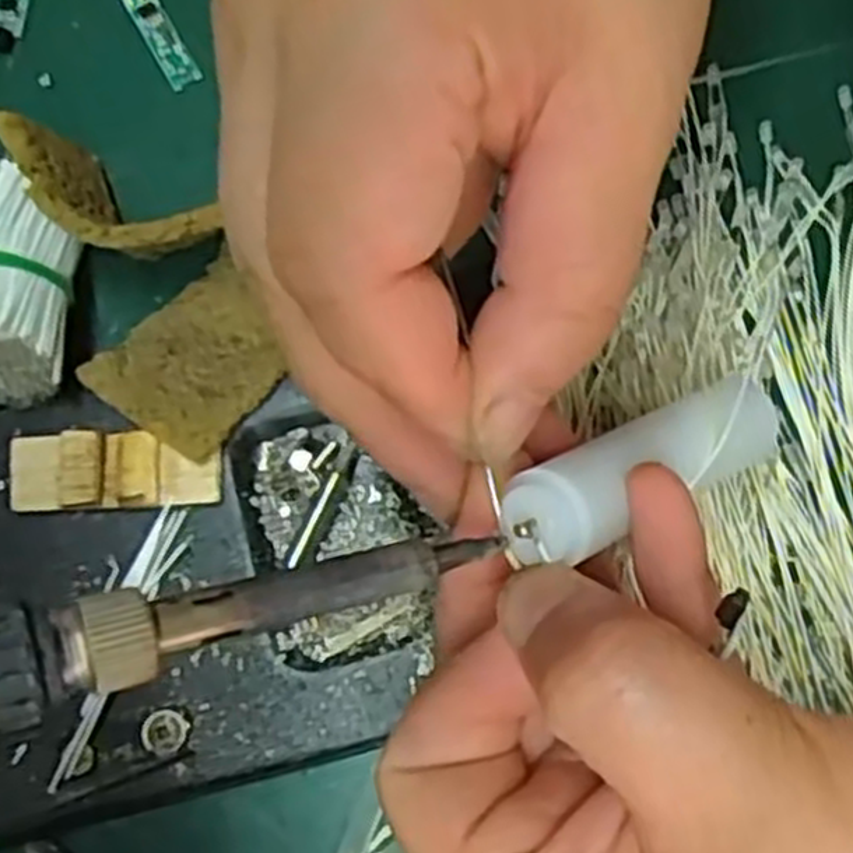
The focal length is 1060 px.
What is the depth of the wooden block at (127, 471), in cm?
25.4
